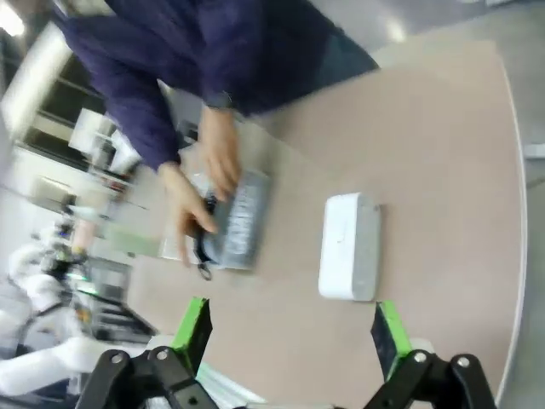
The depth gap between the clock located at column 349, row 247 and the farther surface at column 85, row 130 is 13 ft.
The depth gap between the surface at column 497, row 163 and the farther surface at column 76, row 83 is 13 ft.
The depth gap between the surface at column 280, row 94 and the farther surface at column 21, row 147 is 11 ft.
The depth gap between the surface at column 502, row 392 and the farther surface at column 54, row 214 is 14 ft.
